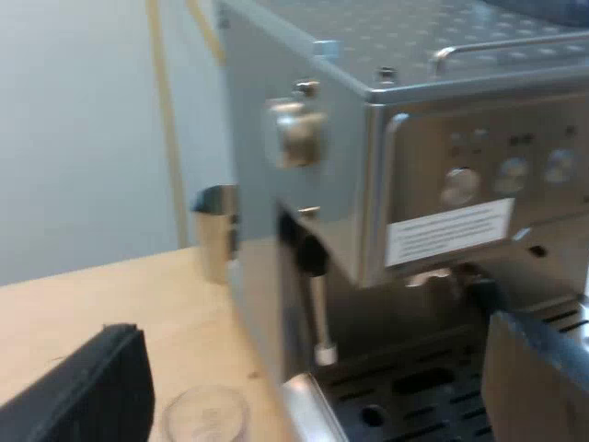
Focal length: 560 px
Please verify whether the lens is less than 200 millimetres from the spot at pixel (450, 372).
no
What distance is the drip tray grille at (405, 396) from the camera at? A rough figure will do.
430 millimetres
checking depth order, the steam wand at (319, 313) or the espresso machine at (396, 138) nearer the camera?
the espresso machine
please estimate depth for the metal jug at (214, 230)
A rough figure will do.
607 millimetres
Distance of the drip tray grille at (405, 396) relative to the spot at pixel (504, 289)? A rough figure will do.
138 millimetres
